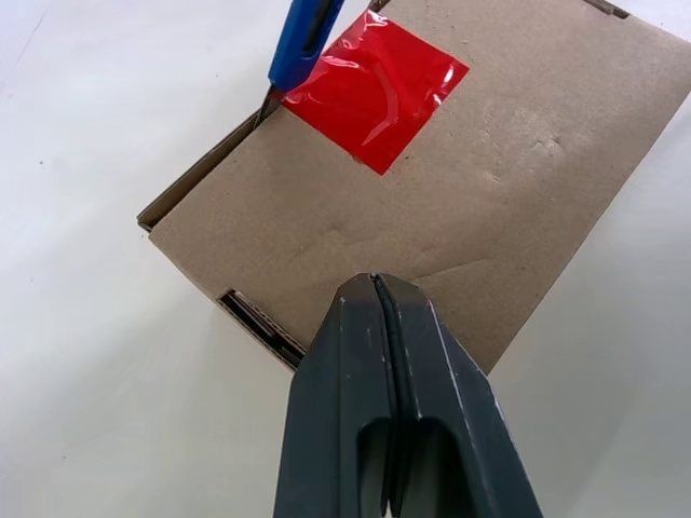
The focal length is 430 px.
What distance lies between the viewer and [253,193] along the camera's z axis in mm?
107

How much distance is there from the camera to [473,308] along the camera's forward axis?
9.8 cm

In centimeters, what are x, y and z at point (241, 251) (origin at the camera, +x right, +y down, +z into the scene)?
(-2.5, -0.2, 10.2)

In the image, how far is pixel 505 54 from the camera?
0.122 m

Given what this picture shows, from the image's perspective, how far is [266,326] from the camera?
3.90 inches

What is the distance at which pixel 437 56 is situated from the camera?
0.123 metres

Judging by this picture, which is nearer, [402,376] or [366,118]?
[402,376]

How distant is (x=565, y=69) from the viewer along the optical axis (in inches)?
4.71

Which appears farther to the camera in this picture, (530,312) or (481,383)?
(530,312)

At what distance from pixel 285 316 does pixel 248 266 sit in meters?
0.015

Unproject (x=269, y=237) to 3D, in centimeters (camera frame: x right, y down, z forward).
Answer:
(-1.8, -0.5, 10.3)

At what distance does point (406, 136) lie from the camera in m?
0.114

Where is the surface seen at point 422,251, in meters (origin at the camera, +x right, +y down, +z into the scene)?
(0.019, -0.002, 0.103)

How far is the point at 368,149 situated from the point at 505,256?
0.146ft

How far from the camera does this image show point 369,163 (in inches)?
4.39

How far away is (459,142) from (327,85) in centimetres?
4.0

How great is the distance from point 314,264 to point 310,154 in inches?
1.20

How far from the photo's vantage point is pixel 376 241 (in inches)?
4.09

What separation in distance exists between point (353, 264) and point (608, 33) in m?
0.103

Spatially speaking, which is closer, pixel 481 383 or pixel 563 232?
pixel 481 383
